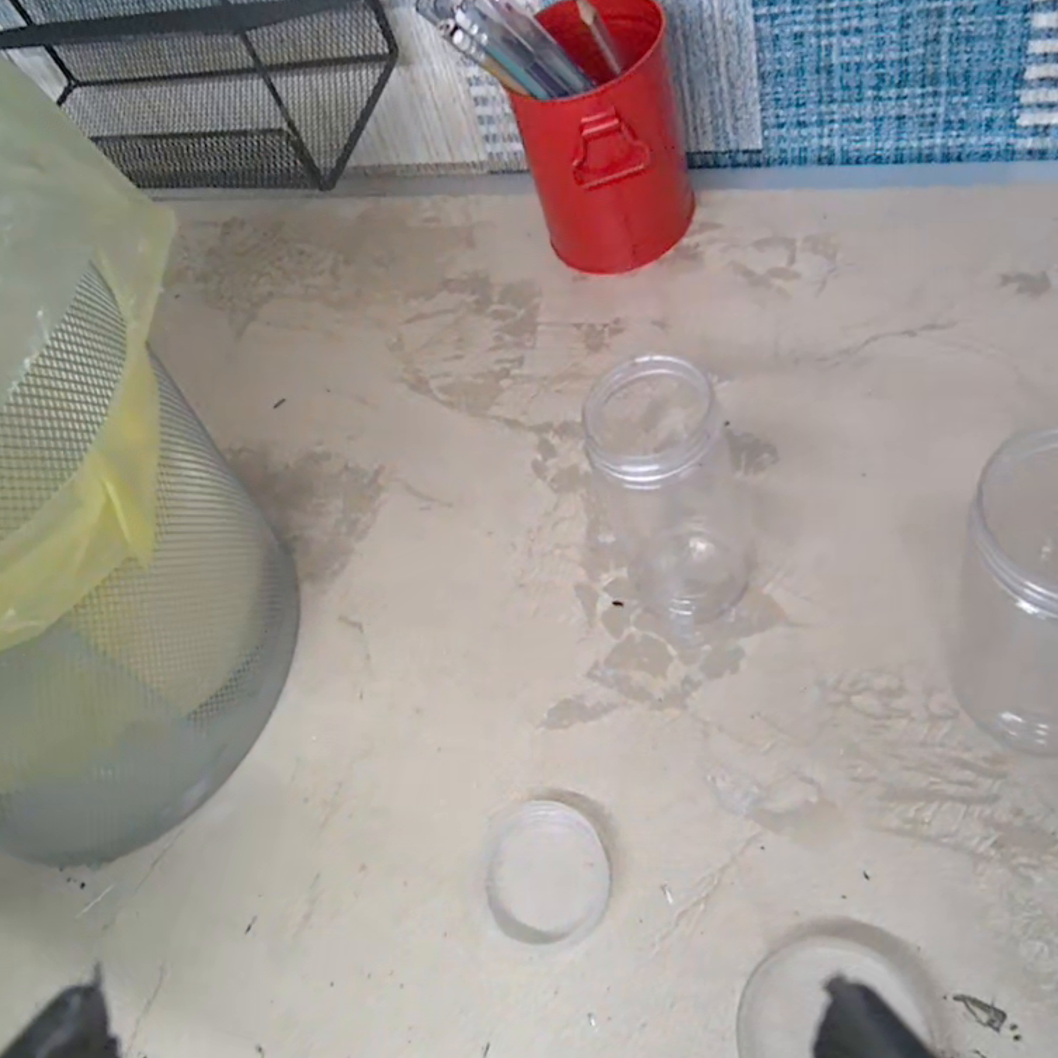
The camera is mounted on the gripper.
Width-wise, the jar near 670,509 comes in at 0.057 metres.
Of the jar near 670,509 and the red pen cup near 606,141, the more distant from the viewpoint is the red pen cup.
